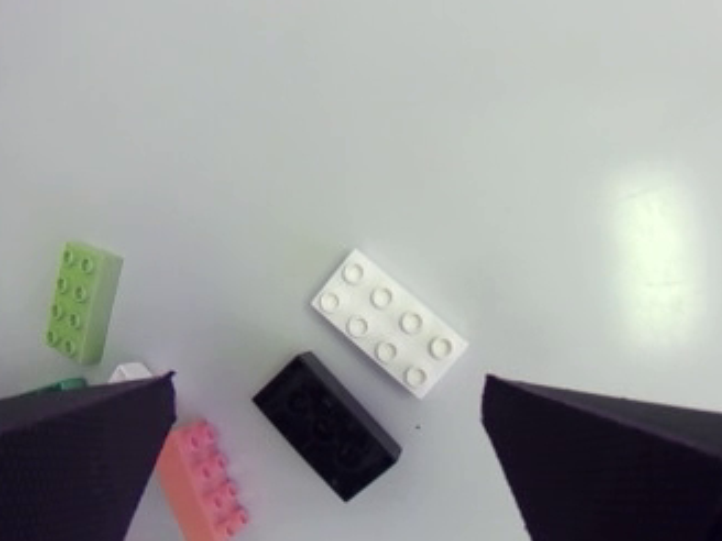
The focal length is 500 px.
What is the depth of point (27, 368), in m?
0.285
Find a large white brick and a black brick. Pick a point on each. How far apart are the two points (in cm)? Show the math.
Large white brick: pixel (390, 319), depth ≈ 20.7 cm
Black brick: pixel (337, 425), depth ≈ 20.7 cm
Offset across the image ≈ 5.1 cm
Depth offset = 20.7 - 20.7 = 0.0 cm
Distance = √(offset across the image² + depth offset²) = √(5.1² + 0.0²) = 5.1 cm
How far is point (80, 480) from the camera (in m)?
0.070
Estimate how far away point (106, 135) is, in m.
0.277
